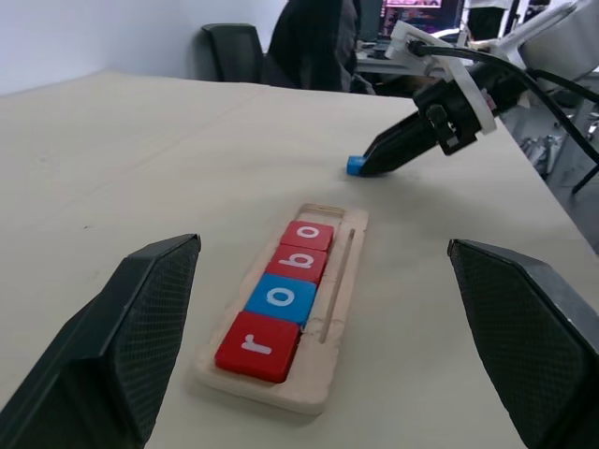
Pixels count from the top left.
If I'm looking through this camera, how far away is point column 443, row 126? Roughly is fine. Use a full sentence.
From the viewpoint of this photo, point column 443, row 126 is 28 cm away.
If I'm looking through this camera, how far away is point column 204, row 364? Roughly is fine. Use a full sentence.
From the viewpoint of this photo, point column 204, row 364 is 15 cm away.
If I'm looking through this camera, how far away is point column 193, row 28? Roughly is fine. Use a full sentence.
From the viewpoint of this photo, point column 193, row 28 is 108 cm away.
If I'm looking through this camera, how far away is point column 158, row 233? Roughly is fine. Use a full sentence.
From the viewpoint of this photo, point column 158, row 233 is 25 cm away.
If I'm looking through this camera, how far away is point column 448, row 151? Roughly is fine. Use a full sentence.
From the viewpoint of this photo, point column 448, row 151 is 30 cm away.
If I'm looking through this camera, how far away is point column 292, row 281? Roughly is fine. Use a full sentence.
From the viewpoint of this photo, point column 292, row 281 is 19 cm away.
